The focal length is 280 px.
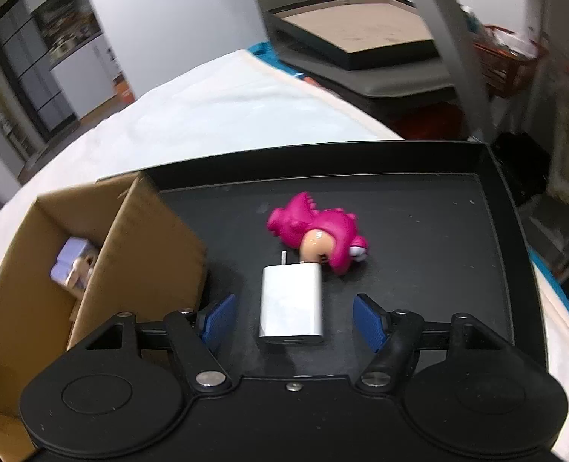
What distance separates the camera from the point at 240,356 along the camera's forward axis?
17.0 centimetres

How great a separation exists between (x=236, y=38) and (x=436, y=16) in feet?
4.79

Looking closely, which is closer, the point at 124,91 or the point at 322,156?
the point at 322,156

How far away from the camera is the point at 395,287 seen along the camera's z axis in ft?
0.56

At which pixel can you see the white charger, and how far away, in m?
[292,302], 0.165 m

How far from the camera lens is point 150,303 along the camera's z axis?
136mm

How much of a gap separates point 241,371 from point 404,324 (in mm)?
121

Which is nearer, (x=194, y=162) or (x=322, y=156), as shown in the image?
(x=322, y=156)

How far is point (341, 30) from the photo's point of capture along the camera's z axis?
1.640 ft

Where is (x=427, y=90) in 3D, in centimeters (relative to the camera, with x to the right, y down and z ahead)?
(23.8, -23.6, 38.4)

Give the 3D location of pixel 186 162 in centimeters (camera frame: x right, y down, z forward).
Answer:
(-9.4, -6.5, 25.1)

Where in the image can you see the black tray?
(436,215)

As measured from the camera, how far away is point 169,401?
0.05 meters

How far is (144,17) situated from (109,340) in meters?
1.62

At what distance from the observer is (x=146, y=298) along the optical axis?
134 mm

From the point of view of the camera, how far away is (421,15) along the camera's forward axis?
229 millimetres

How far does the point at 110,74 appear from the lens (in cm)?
195.6

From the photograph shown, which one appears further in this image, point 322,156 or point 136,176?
point 322,156

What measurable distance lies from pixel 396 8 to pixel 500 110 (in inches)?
18.40
